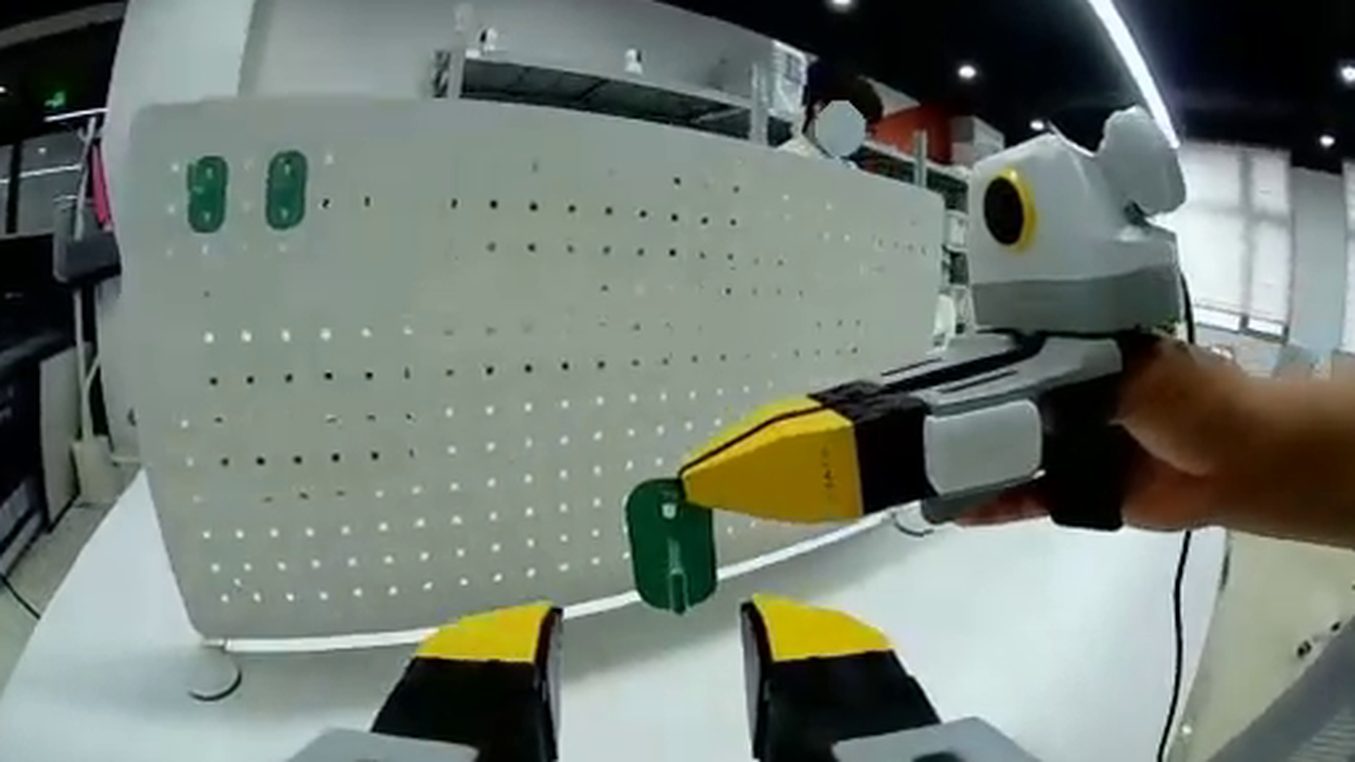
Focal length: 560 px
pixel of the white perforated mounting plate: x=522, y=358
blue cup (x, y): not in the image
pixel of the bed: not visible
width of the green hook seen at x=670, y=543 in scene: 2.4 centimetres
